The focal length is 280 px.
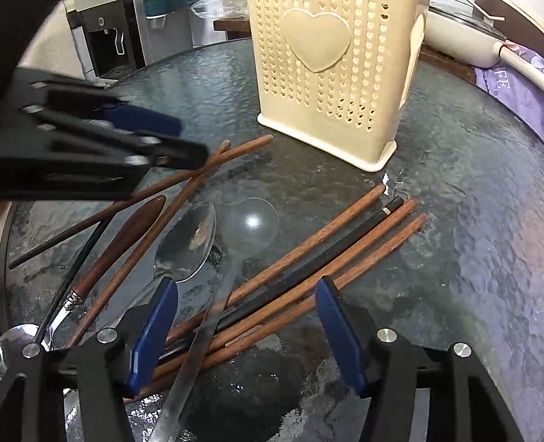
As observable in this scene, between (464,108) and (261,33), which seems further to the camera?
(464,108)

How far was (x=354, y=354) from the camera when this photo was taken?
75 millimetres

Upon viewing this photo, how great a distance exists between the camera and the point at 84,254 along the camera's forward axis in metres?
0.16

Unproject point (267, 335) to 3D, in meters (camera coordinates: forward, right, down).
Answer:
(0.136, -0.002, 0.060)

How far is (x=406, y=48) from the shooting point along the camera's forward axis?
137 millimetres

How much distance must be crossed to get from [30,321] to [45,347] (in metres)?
0.03

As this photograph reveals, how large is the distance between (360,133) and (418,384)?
182 mm

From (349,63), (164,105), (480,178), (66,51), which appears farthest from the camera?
(66,51)

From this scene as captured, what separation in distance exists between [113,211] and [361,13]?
0.723 ft

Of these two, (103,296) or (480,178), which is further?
(480,178)

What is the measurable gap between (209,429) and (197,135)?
248 mm

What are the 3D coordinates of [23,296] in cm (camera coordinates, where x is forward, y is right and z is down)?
(14.1, -18.6, 6.1)

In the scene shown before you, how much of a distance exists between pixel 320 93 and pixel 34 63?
1059 mm

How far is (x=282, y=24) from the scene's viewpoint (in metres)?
0.17

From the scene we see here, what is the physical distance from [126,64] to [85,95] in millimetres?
876

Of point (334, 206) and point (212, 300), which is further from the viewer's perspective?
point (334, 206)

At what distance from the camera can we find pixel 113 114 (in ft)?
0.47

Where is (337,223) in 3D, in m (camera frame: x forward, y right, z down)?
(0.179, 0.043, 0.002)

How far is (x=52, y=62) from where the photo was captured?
65.2cm

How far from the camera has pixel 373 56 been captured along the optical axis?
150 millimetres

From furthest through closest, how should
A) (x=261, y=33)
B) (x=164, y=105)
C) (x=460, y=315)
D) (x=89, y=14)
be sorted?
(x=89, y=14), (x=164, y=105), (x=261, y=33), (x=460, y=315)

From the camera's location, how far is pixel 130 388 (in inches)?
2.31

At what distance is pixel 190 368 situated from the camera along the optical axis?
0.391ft
